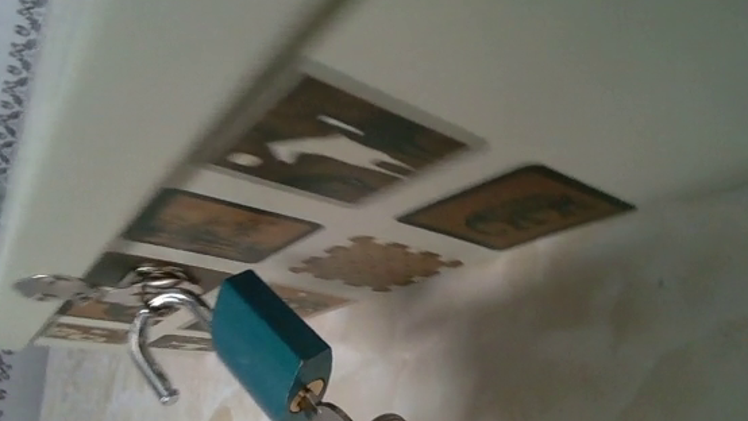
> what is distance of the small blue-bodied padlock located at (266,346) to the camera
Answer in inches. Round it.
4
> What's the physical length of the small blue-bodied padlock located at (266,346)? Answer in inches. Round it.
1
